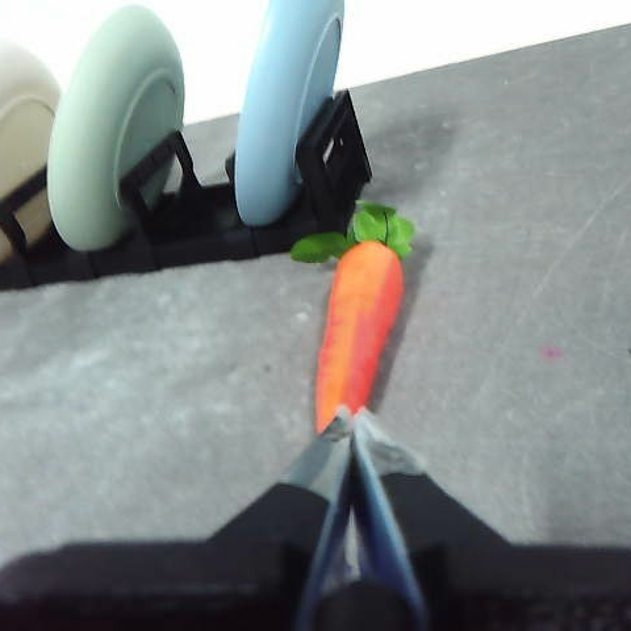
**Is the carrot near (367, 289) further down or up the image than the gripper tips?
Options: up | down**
up

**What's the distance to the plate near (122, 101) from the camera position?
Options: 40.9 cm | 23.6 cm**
40.9 cm

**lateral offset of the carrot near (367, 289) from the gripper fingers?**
0.8 cm to the right

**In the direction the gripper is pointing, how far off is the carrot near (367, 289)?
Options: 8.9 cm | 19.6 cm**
19.6 cm

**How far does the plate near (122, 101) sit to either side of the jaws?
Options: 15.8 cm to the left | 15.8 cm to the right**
15.8 cm to the left

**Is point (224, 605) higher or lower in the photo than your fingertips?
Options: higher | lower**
lower

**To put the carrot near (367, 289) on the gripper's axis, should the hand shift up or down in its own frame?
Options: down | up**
down

